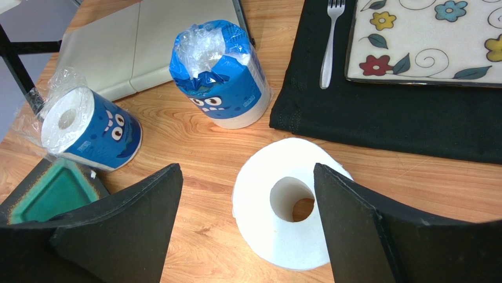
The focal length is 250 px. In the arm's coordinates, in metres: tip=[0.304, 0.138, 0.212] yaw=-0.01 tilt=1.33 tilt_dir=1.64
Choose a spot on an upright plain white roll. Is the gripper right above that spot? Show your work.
Upright plain white roll: pixel (259, 206)
Spot straight below the gripper: (286, 206)
Error right in the image ≈ -0.017 m
Error up in the image ≈ -0.006 m
Image right, in the arm's axes = (cos(yaw), sin(yaw)) = (cos(-0.01), sin(-0.01)) = (1.000, -0.010)
Image up, in the arm's axes = (-sin(yaw), cos(yaw)) = (0.010, 1.000)
Move = error right * image right + error up * image up = -0.017 * (1.000, -0.010) + (-0.006) * (0.010, 1.000) = (-0.017, -0.006) m
Target = tip + move = (0.304, 0.138) + (-0.017, -0.006) = (0.287, 0.132) m
Length of the move = sqrt((-0.017)^2 + (-0.006)^2) = 0.018 m
Lined up (within 0.02 m)? 0.018 < 0.02, so yes
